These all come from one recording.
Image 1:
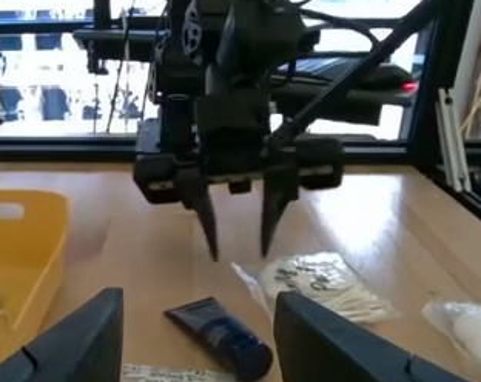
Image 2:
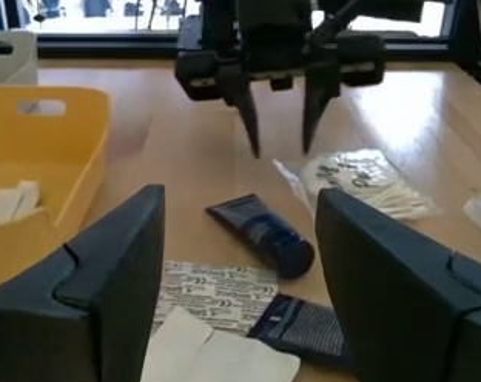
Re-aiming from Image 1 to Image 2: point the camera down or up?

Down.

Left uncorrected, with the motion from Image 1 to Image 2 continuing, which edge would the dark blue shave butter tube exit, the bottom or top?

Top.

